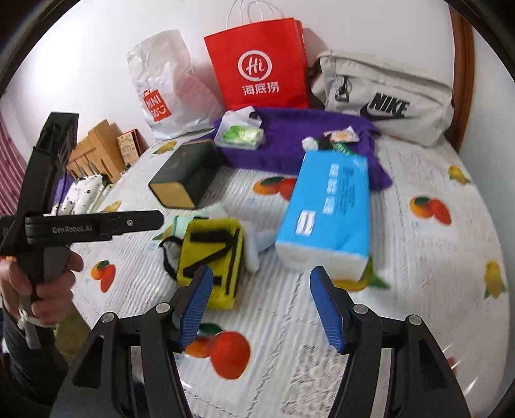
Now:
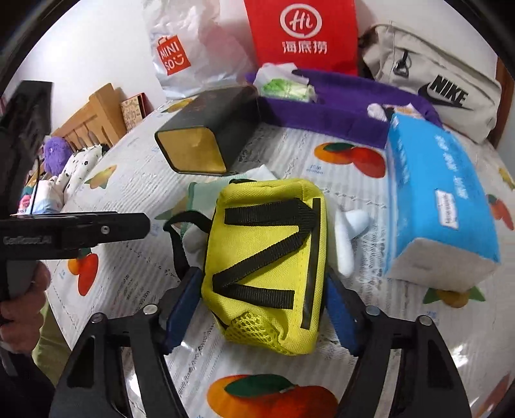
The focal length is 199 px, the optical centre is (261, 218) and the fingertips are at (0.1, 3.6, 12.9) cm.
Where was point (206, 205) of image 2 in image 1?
[182, 230]
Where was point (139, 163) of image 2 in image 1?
[138, 200]
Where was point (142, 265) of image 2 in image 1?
[145, 268]
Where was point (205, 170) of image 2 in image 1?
[182, 206]
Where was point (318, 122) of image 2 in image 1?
[257, 164]
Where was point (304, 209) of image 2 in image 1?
[229, 235]
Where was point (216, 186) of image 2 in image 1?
[188, 219]
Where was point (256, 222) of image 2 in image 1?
[206, 241]
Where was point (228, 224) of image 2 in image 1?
[191, 242]
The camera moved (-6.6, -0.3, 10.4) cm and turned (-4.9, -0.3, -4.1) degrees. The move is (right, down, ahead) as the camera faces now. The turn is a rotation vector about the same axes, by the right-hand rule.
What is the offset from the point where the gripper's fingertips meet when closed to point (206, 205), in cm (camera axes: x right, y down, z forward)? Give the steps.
Same point in image 1: (182, 230)
Lens distortion: too large to triangulate
Estimated depth ≈ 17.0 cm
Right of the camera ≈ -4.9 cm
Down from the camera ≈ -1.1 cm
From the fingertips = (right, down, depth) - fingertips = (-4.9, -1.1, 17.0) - (0.1, 3.6, 12.9) = (-5.0, -4.7, 4.1) cm
Would closing now pinch that exact spot? no
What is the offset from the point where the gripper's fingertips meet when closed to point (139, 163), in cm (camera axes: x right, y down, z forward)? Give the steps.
Same point in image 1: (138, 200)
Lens distortion: too large to triangulate
Estimated depth ≈ 25.9 cm
Right of the camera ≈ -19.2 cm
Down from the camera ≈ -8.6 cm
From the fingertips = (right, down, depth) - fingertips = (-19.2, -8.6, 25.9) - (0.1, 3.6, 12.9) = (-19.3, -12.2, 13.0) cm
Would closing now pinch that exact spot? no
